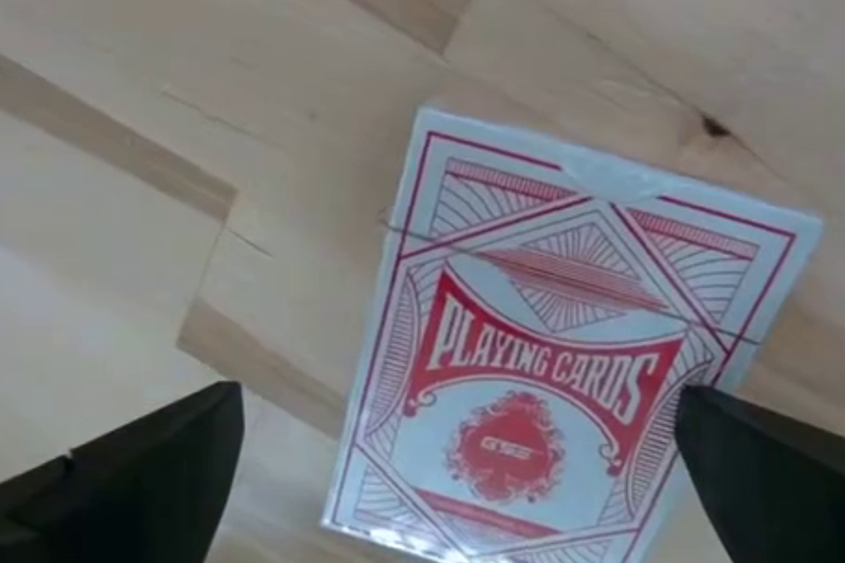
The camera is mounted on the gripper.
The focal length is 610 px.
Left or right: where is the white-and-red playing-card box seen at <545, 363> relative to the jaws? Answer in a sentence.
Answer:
To line up with the white-and-red playing-card box seen at <545, 363>, the gripper must shift right.
